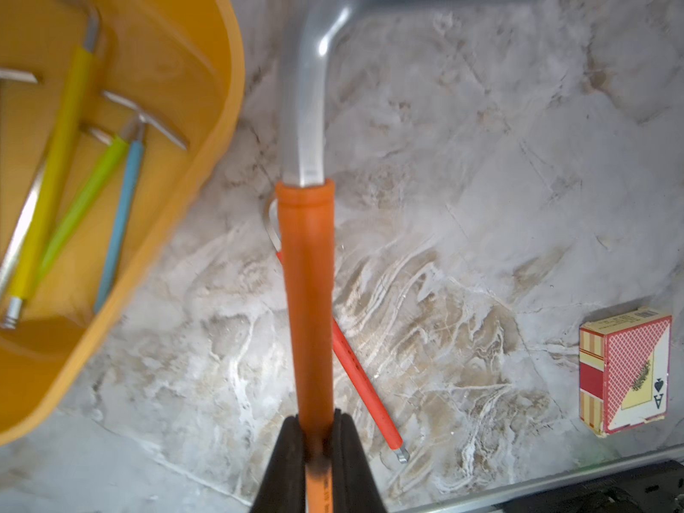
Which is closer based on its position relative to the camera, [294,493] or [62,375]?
[294,493]

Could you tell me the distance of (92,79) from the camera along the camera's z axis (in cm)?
16.1

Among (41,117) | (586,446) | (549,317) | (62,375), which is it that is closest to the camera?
(62,375)

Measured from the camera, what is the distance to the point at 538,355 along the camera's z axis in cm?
26.4

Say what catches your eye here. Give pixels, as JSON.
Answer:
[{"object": "orange-sleeved steel hex key", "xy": [307, 289]}, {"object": "yellow-orange plastic storage box", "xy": [201, 169]}]

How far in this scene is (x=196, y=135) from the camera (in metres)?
0.178

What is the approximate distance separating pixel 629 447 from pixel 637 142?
27.1 centimetres

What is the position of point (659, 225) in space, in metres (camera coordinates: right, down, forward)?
(0.267, -0.024, 0.269)

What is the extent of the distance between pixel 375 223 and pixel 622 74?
21.5 cm

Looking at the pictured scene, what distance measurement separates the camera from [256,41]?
0.592 feet

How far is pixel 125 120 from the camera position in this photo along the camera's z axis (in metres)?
0.168

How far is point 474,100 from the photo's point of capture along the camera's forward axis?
0.712 feet

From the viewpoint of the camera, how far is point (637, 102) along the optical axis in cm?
24.5

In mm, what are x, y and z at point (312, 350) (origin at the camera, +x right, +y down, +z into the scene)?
(-7, 20, 63)

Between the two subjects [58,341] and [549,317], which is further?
[549,317]

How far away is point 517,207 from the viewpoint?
0.779 ft

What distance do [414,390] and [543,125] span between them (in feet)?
0.710

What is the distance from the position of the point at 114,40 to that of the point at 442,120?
0.697ft
